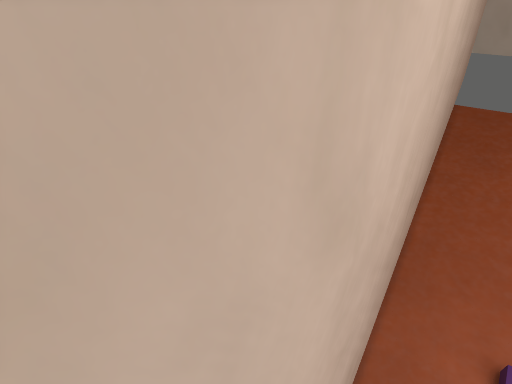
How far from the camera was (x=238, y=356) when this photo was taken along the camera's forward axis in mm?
269

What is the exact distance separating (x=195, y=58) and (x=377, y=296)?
151.8 centimetres

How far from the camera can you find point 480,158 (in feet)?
8.279

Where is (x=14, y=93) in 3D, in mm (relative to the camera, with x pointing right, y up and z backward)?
(-60, 25, -86)

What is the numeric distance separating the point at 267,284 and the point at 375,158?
1.082ft

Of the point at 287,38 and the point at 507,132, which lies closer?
the point at 287,38

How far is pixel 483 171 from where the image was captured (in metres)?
2.439

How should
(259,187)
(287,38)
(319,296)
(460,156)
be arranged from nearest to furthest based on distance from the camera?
(287,38) < (259,187) < (319,296) < (460,156)

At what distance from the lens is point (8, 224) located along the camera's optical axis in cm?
9.4

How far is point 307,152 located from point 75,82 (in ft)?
0.647

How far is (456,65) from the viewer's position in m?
1.644

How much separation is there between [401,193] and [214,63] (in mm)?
1036

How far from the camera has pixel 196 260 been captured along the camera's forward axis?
0.179 meters

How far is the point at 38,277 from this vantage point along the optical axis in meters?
0.106

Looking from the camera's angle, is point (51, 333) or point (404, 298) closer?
point (51, 333)

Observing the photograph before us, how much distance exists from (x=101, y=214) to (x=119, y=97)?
4.0 cm

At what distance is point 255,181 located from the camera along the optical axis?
211 mm

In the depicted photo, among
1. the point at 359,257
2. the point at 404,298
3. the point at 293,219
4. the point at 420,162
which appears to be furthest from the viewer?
the point at 404,298

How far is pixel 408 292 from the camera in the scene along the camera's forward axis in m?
1.954

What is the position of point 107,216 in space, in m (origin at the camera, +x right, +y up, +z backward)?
(-0.052, -0.009, -0.122)

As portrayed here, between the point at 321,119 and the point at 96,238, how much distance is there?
0.676ft

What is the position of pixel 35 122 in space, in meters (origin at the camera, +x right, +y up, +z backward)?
(-0.059, 0.019, -0.092)

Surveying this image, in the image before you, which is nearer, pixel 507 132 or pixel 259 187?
pixel 259 187
